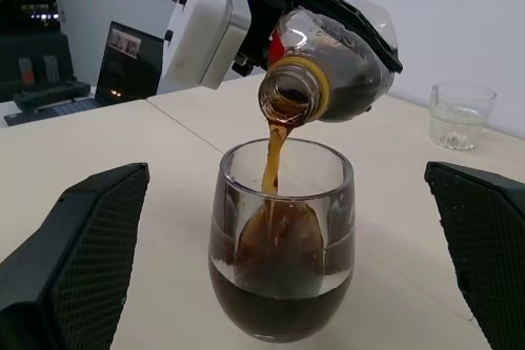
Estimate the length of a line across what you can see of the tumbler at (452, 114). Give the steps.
Real size ≈ 7.7 cm
Edge pixels: (429, 110), (487, 121)
Size in pixels = √((487 − 429)² + (121 − 110)²) = 59 px
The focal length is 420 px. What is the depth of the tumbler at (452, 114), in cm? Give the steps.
Depth = focal length × real size / size in pixels = 420 × 7.7 / 59 = 54.8 cm
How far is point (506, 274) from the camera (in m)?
0.072
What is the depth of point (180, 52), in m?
0.175
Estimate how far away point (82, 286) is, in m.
0.065
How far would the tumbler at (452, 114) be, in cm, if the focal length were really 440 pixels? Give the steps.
Depth = focal length × real size / size in pixels = 440 × 7.7 / 59 = 57.4 cm
